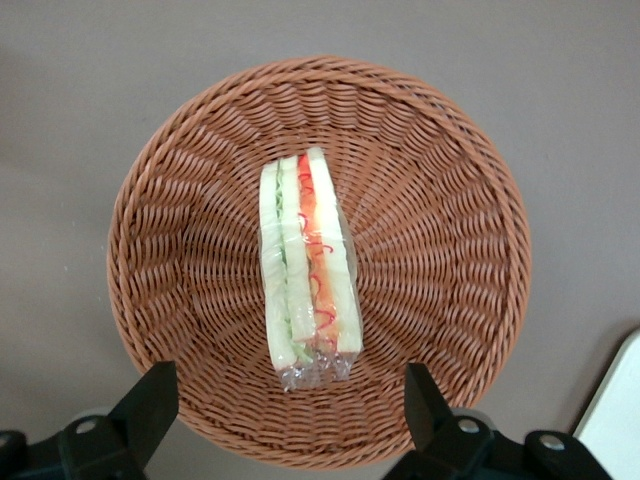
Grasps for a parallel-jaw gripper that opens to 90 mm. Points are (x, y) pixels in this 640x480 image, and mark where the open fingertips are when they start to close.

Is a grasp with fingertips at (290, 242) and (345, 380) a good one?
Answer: No

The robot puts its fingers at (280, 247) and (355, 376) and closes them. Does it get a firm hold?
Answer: No

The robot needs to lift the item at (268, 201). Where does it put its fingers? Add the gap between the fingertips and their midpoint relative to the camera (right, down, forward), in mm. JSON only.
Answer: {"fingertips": [[240, 320], [388, 287]], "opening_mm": 86, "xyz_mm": [-5, 34, 221]}

